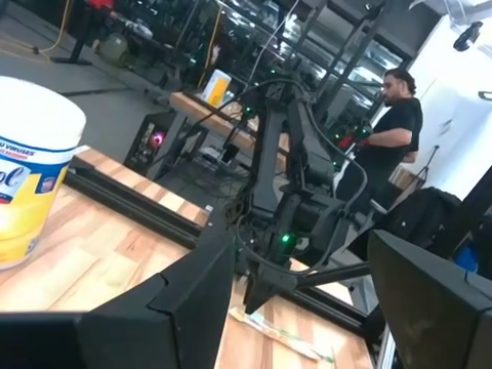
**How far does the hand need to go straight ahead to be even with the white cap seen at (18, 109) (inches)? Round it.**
I'd say 10 in.

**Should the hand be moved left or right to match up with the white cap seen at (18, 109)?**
I'd say left.

